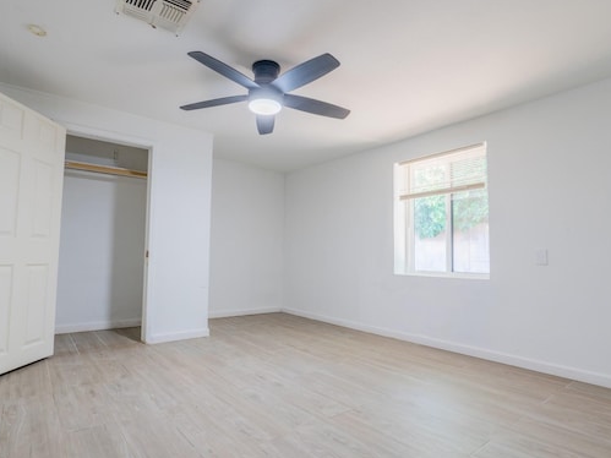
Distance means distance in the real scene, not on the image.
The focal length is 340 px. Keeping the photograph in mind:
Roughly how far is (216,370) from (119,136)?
8.25 feet

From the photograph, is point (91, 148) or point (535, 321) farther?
point (91, 148)

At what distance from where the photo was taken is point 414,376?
2.87 metres

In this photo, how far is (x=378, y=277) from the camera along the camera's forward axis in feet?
14.7

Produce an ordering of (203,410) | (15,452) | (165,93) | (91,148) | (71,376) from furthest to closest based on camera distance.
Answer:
(91,148) → (165,93) → (71,376) → (203,410) → (15,452)

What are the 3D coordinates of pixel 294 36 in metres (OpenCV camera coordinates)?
(-0.08, -1.26, 2.25)

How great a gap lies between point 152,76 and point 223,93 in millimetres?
611

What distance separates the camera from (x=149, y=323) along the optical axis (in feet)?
11.4

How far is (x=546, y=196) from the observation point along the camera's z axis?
10.5 ft

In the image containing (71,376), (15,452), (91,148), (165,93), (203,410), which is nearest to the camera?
(15,452)

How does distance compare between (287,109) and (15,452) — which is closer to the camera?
(15,452)

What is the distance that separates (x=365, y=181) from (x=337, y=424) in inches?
131

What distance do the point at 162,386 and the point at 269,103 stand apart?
2.23 m

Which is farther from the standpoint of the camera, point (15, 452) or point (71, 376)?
point (71, 376)

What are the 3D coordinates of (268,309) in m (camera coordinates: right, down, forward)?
(-0.65, 1.37, 5.72)

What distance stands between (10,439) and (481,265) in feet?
13.1

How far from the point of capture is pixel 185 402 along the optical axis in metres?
2.15

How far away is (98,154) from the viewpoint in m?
4.29

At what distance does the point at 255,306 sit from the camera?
5.56 meters

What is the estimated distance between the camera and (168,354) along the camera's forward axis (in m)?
3.13

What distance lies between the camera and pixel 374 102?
3.27m

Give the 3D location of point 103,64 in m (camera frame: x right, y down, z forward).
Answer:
(-1.58, -1.28, 2.53)

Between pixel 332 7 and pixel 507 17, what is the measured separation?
3.46 feet
